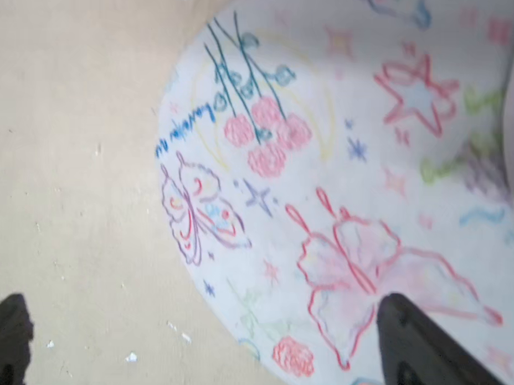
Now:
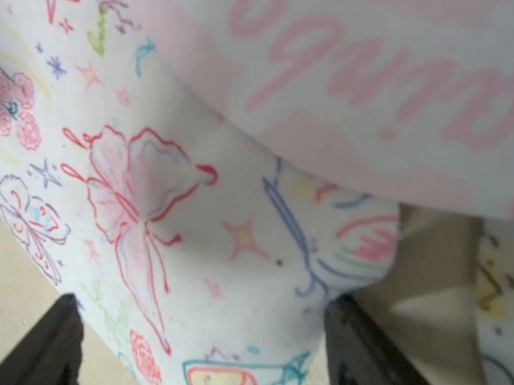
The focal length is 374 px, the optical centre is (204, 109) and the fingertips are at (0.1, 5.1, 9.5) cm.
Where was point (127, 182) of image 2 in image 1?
[376, 267]
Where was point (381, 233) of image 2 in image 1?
out of view
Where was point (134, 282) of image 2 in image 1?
[326, 319]
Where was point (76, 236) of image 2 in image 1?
[255, 253]
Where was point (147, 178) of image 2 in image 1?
[411, 280]
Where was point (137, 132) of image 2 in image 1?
[421, 249]
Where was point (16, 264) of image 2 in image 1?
[140, 220]
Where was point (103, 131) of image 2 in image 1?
[373, 222]
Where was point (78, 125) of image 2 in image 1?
[342, 199]
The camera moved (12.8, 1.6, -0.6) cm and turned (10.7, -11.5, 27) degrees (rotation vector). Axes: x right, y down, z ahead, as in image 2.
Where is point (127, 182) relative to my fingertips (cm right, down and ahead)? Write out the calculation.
In image 1: (376, 267)
Lens distortion: small
Corrected for the turn = (376, 267) rotated by (-10.7, 11.5, -27) degrees = (585, 243)
Parallax in x = 585 − 127 = 458 px
Pixels from centre = 585 − 204 = 381 px
Depth = (focal length × move right − pixels from centre × move ahead) ÷ parallax = (374 × 12.8 − 381 × (-0.6)) ÷ 458 = (4787.2 − (-228.6)) ÷ 458 = 5015.8 ÷ 458 = 11.0 cm
Right of the camera ≈ -2.3 cm
Down from the camera ≈ 2.0 cm
Offset = (right, down, depth) − fingertips = (-2.3, 2.0, 11.0) − (0.1, 5.1, 9.5) = (-2.4, -3.1, 1.5) cm
If I closed now, would that point be between the fingertips? no
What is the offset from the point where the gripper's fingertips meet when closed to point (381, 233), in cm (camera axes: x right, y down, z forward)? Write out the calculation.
In image 1: out of view, so can't triangulate
Estimated depth ≈ 8.0 cm
Right of the camera = (x − centre x) × depth ÷ focal length = (381 − 204) × 8.0 ÷ 374 = 3.8 cm
Down from the camera = (y − centre y) × depth ÷ focal length = (233 − 109) × 8.0 ÷ 374 = 2.7 cm
Offset = (right, down, depth) − fingertips = (3.8, 2.7, 8.0) − (0.1, 5.1, 9.5) = (3.7, -2.4, -1.5) cm
If I closed now, would that point be between the fingertips? no
